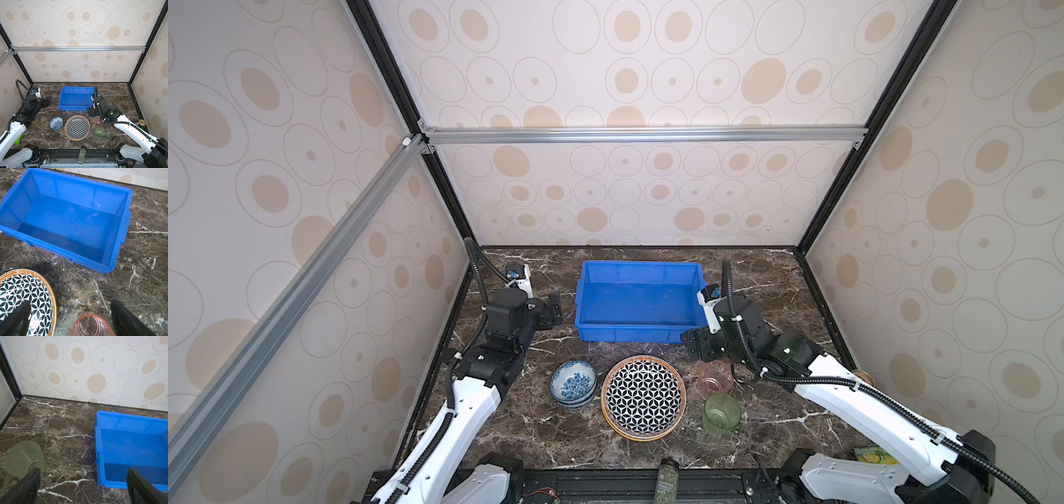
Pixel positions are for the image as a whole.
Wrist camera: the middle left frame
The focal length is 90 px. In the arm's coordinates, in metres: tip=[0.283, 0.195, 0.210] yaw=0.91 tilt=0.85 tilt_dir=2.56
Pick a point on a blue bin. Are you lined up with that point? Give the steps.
Blue bin: pixel (67, 187)
Where the gripper would land if lowered vertically: (76, 296)
Error right in the image ≈ -0.019 m
Error up in the image ≈ 0.336 m
Image right, in the arm's axes = (cos(yaw), sin(yaw)) = (cos(0.91), sin(0.91)) = (0.614, 0.790)
Image up, in the arm's axes = (-sin(yaw), cos(yaw)) = (-0.790, 0.614)
Move = error right × image right + error up × image up = -0.019 × (0.614, 0.790) + 0.336 × (-0.790, 0.614) = (-0.277, 0.191) m
Goal = tip + move = (0.283, 0.195) + (-0.277, 0.191) = (0.006, 0.386) m
Length of the move = √((-0.277)² + 0.191²) = 0.336 m
Lined up (within 0.02 m)? 0.336 ≥ 0.02, so no
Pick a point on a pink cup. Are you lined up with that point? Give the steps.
Pink cup: pixel (92, 325)
Where the gripper would land if lowered vertically: (76, 296)
Error right in the image ≈ 0.041 m
Error up in the image ≈ -0.069 m
Image right, in the arm's axes = (cos(yaw), sin(yaw)) = (cos(0.91), sin(0.91)) = (0.614, 0.790)
Image up, in the arm's axes = (-sin(yaw), cos(yaw)) = (-0.790, 0.614)
Move = error right × image right + error up × image up = 0.041 × (0.614, 0.790) + (-0.069) × (-0.790, 0.614) = (0.080, -0.010) m
Goal = tip + move = (0.283, 0.195) + (0.080, -0.010) = (0.363, 0.185) m
Length of the move = √(0.080² + (-0.010)²) = 0.081 m
Lined up (within 0.02 m)? 0.081 ≥ 0.02, so no
